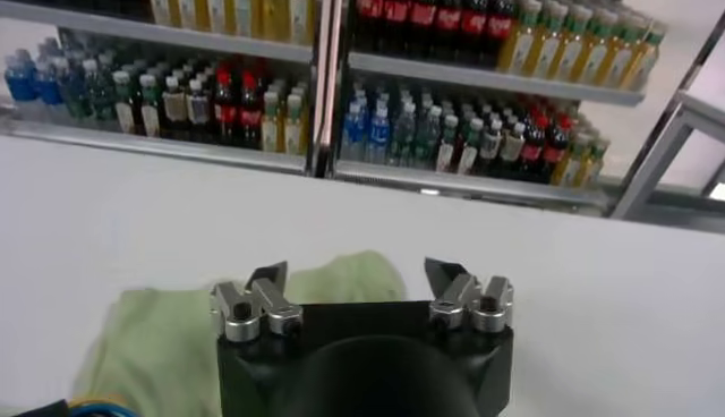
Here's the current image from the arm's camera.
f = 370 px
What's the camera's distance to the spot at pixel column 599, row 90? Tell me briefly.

90.0 cm.

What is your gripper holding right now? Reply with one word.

Nothing

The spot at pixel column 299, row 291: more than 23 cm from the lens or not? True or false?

True.

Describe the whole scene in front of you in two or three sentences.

My open gripper is above a white surface with a crumpled light green cloth on it. Behind the surface are shelves lined with rows of bottled drinks in several colours, including dark ones with red labels and yellow ones. Part of a grey frame is visible at the right edge.

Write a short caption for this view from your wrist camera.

Robot gripper above a green cloth, facing drink shelves

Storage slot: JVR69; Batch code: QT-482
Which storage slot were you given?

JVR69

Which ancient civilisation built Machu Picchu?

The Inca

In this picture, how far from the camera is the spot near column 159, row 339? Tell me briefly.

Around 30.9 cm.

